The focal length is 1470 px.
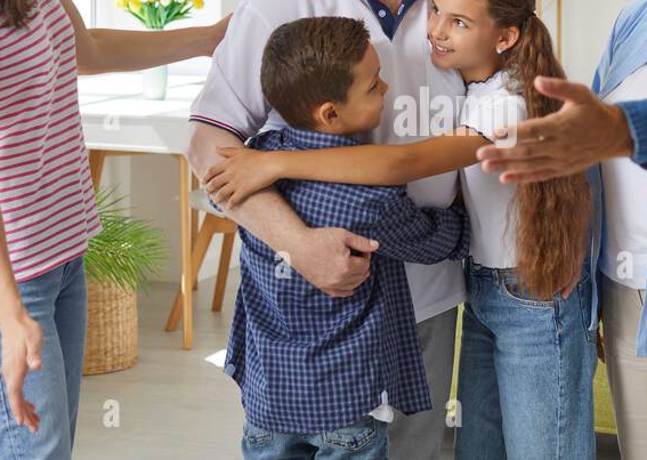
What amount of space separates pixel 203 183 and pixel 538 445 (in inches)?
23.2

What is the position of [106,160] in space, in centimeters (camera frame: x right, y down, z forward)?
(-85, -28, 591)

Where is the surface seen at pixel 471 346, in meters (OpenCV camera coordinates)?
(0.22, 0.17, 2.15)

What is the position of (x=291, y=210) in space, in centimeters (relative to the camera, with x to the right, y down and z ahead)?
(-4, -3, 199)

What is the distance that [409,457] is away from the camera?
2.16 m

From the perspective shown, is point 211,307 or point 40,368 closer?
point 40,368

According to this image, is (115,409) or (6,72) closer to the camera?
(6,72)

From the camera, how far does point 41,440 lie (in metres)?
1.88

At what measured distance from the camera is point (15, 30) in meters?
1.88

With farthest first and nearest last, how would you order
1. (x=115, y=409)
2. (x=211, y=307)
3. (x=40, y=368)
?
(x=211, y=307), (x=115, y=409), (x=40, y=368)

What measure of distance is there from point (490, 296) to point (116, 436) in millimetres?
2231

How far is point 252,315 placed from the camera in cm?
211

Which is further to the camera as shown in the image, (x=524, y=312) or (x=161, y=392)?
(x=161, y=392)

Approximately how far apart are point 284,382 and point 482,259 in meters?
0.32

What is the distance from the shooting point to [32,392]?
1873 mm

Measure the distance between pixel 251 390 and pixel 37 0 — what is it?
62cm

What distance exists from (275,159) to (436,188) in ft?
0.75

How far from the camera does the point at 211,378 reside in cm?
468

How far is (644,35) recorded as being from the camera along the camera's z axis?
2.14m

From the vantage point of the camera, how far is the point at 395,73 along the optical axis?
207 centimetres

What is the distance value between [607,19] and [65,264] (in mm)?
5014

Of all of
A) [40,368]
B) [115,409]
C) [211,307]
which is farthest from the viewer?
[211,307]

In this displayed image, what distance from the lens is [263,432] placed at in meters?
2.11
